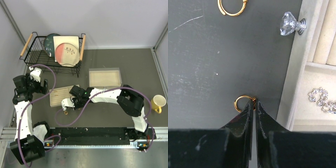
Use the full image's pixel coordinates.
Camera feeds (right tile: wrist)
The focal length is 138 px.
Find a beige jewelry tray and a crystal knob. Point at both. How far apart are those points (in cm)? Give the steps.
Beige jewelry tray: pixel (296, 70), depth ≈ 12.4 cm
Crystal knob: pixel (289, 24), depth ≈ 11.2 cm
Difference in the image plane ≈ 3.8 cm
Depth difference = 12.4 - 11.2 = 1.2 cm
Distance = sqrt(difference in the image plane^2 + depth difference^2) = sqrt(3.8^2 + 1.2^2) = 4.0 cm
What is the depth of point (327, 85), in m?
0.156
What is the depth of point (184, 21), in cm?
11.5
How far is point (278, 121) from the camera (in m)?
0.159
